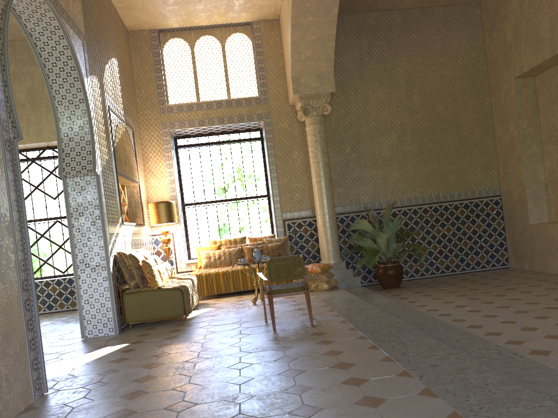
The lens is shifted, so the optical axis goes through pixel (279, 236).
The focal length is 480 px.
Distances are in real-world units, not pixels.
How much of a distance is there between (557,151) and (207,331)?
10.8 metres

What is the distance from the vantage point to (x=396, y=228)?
1322 centimetres

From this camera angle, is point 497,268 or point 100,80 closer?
point 100,80

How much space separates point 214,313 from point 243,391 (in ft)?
17.9

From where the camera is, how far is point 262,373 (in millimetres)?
5704

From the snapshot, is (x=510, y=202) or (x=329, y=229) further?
(x=510, y=202)

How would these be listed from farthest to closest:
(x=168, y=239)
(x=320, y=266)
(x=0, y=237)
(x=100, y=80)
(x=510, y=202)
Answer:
(x=510, y=202) > (x=168, y=239) > (x=320, y=266) > (x=100, y=80) > (x=0, y=237)

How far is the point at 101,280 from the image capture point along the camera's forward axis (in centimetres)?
929

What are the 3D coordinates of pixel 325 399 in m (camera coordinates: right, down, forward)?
(0.45, 1.56, 4.61)

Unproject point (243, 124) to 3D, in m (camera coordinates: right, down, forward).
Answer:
(-1.08, -3.39, 14.66)

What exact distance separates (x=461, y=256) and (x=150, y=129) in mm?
10227

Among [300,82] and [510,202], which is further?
[510,202]

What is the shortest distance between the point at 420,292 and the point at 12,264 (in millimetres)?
9800

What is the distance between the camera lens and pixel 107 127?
411 inches

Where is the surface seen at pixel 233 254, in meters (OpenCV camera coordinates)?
(-1.29, 0.54, 13.71)

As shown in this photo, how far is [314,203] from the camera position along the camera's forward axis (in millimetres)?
14016

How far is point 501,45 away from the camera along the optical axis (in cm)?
1417

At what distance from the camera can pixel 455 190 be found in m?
15.0

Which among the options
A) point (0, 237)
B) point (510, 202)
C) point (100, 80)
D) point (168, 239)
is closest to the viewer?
point (0, 237)

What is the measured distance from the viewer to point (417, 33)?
14.9 m

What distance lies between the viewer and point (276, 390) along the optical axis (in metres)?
5.03

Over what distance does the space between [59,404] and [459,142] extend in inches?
529

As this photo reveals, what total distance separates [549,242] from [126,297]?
10.9 meters
